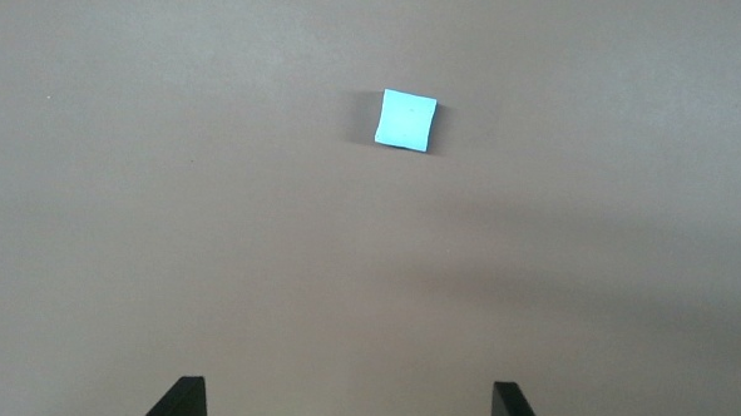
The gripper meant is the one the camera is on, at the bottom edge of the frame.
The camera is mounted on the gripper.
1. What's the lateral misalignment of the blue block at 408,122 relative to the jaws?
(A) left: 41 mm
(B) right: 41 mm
B
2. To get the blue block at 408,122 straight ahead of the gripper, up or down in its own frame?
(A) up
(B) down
A
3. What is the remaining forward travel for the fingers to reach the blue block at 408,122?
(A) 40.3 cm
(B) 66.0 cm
A
